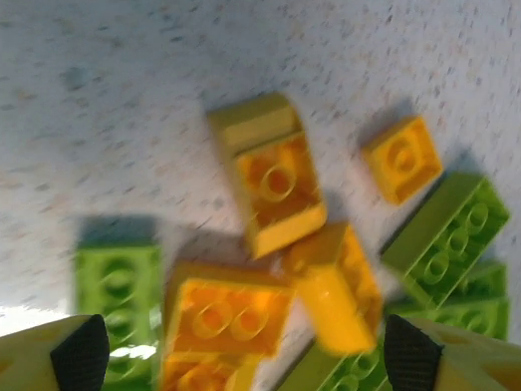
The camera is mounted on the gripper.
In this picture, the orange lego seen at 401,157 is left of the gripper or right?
Right

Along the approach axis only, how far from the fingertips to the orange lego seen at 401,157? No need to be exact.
About 11cm

